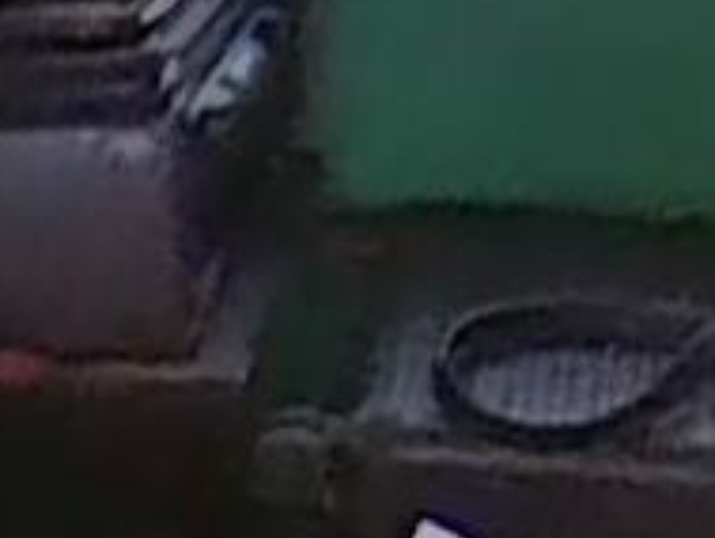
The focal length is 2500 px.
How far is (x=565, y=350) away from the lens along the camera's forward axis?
6.384 ft

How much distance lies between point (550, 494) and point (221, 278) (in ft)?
0.950

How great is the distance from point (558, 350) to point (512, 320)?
0.049m

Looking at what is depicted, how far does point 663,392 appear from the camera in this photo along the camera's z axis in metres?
1.930

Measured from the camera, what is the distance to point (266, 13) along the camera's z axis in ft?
6.570

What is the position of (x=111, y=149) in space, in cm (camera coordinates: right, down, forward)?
(-17.8, -8.6, 180.9)

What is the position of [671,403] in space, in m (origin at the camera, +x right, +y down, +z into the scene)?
(0.232, 0.099, 1.896)

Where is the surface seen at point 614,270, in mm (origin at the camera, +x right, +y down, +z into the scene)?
(192, 1, 1914)

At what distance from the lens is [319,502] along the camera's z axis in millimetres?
1891

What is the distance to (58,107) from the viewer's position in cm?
178.2

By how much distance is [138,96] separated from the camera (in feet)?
5.943

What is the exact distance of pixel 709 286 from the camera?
1.945 meters

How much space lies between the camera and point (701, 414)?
1886 mm

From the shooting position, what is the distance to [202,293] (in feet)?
6.187
